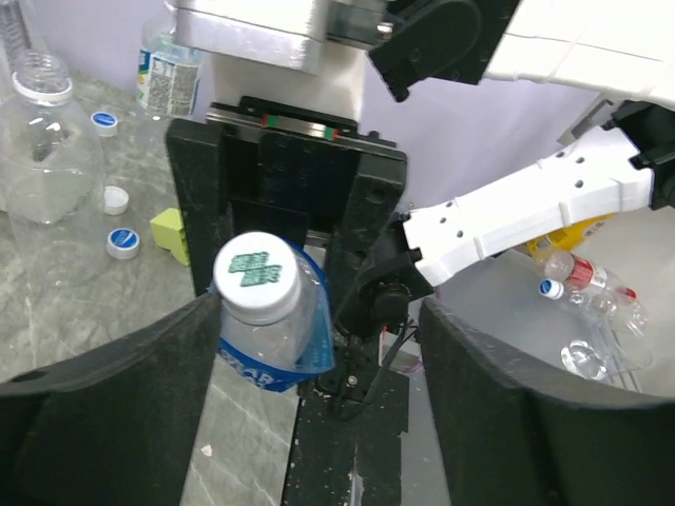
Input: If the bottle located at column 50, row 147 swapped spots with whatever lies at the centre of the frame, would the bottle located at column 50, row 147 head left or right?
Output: Right
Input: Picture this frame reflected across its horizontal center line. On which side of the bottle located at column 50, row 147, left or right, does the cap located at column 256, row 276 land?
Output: Right
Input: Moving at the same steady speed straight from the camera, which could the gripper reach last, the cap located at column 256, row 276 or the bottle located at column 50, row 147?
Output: The bottle
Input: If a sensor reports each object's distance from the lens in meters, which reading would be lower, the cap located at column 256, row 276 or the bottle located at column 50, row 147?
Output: The cap
